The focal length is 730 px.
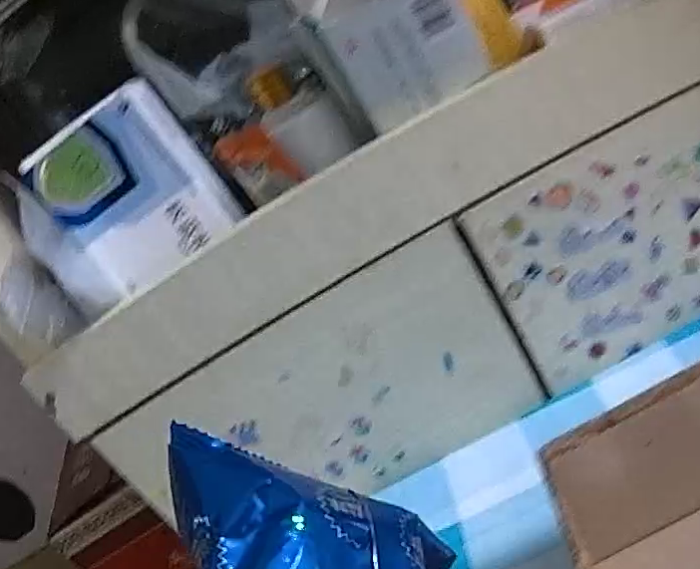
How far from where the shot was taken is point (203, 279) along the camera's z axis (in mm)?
411

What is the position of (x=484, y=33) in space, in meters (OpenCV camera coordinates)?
(0.074, -0.141, 0.391)

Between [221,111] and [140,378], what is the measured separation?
0.581 feet

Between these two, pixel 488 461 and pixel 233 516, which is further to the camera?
pixel 488 461

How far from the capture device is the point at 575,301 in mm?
439

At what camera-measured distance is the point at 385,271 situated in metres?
0.421

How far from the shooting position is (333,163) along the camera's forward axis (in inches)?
16.64

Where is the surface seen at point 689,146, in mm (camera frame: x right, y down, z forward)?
(202, -90, 409)

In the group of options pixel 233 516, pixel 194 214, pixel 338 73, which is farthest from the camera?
pixel 194 214

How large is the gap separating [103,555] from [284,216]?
0.464 metres

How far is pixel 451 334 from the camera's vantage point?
17.36 inches

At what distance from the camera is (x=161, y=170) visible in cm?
41.6

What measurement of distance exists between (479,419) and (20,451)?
2.554 feet

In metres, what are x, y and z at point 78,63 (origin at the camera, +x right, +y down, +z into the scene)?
(-0.172, -0.151, 0.449)

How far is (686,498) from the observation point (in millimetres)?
317

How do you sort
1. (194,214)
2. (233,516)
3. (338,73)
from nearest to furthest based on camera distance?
(233,516) → (338,73) → (194,214)

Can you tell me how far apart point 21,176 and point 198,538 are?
0.338 m

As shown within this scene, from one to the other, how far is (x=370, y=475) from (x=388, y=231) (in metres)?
0.166

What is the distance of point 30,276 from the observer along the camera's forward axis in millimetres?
442

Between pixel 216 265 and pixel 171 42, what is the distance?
163mm

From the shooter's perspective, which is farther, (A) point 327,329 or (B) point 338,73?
(A) point 327,329

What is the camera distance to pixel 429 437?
46.6cm

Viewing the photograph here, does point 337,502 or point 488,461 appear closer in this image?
point 337,502
